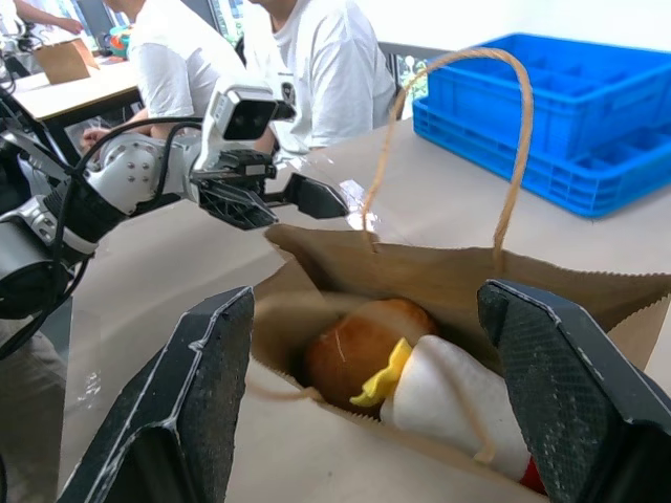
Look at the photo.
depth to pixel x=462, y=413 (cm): 23.0
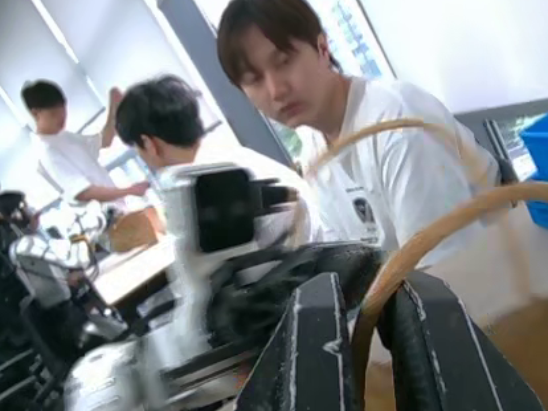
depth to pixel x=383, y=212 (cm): 95.2
